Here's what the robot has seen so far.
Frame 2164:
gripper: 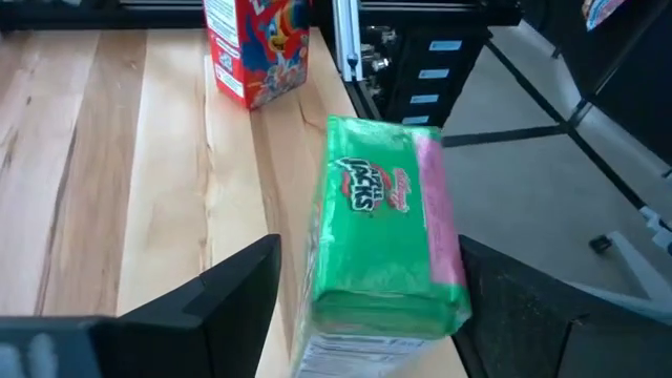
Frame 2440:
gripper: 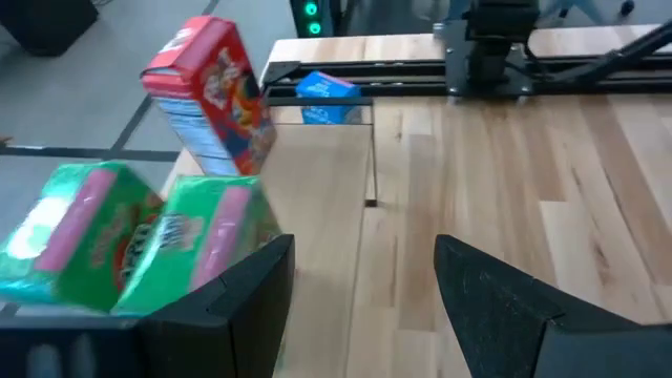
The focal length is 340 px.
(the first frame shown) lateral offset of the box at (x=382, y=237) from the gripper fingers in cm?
right 0.2 centimeters
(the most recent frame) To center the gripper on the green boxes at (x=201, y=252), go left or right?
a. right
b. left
b. left
